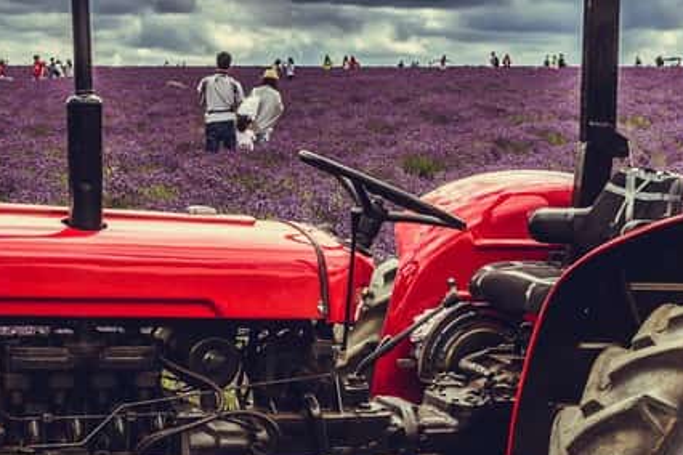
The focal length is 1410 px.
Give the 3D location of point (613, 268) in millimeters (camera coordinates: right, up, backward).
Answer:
(689, -106, -3634)

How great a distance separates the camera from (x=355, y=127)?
92.9ft

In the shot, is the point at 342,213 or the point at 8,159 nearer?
the point at 342,213

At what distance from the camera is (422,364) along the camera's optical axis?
4270mm

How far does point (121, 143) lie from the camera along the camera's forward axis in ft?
79.0

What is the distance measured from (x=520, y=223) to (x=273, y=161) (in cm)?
1555

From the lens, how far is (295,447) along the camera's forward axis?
3.80 metres

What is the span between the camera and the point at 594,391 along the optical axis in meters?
3.36

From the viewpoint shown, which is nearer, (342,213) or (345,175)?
(345,175)

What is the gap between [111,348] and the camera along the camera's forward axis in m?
3.67

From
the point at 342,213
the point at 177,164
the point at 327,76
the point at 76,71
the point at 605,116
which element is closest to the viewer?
the point at 76,71

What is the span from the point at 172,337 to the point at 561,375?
1.03 meters

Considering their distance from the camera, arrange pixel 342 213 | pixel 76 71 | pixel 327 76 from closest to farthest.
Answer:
pixel 76 71 < pixel 342 213 < pixel 327 76

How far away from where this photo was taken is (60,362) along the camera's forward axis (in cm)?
363

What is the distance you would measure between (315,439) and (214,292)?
1.62ft

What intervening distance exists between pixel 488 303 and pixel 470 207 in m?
0.38

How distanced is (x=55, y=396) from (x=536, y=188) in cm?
176

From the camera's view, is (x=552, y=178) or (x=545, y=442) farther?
(x=552, y=178)

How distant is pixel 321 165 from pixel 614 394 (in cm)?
106

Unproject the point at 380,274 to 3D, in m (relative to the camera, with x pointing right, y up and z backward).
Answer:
(0.13, -0.16, -4.76)

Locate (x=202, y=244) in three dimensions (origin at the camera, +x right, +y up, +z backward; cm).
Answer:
(-36, -4, -371)

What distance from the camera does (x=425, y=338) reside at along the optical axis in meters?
4.30

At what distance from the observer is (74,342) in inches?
144
